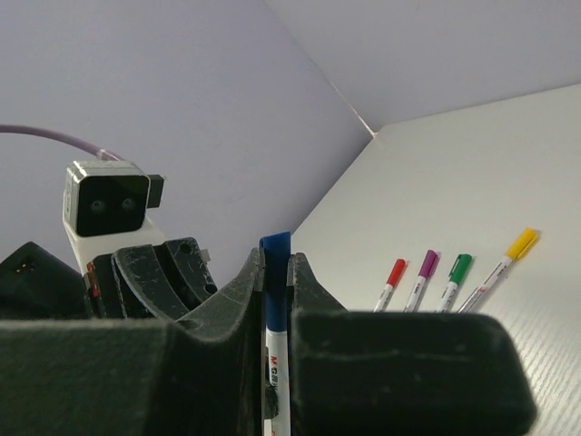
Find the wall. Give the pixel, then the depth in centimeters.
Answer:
(368,132), 94.3 centimeters

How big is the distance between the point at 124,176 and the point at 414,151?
589 millimetres

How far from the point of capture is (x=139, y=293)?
19.1 cm

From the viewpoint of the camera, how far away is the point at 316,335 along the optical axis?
0.037 meters

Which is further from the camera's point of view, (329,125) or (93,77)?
(329,125)

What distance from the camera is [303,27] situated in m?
0.786

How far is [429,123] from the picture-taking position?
72.9cm

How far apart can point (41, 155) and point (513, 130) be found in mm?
787

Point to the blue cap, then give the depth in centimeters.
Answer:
(275,245), 14.5 centimeters

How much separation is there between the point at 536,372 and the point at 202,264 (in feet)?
0.936

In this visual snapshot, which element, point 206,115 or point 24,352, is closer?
point 24,352

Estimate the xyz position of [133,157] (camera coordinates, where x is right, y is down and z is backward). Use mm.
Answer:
(-324, -115, -705)

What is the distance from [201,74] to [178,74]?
46 millimetres

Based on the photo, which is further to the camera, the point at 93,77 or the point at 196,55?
the point at 196,55

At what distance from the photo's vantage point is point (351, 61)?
773 mm

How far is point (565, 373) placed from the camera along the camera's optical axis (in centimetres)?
28.0

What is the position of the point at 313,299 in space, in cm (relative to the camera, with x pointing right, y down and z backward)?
(0.4, 2.2, -9.5)

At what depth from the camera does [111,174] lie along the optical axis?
0.693 ft

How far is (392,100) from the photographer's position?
2.598 ft
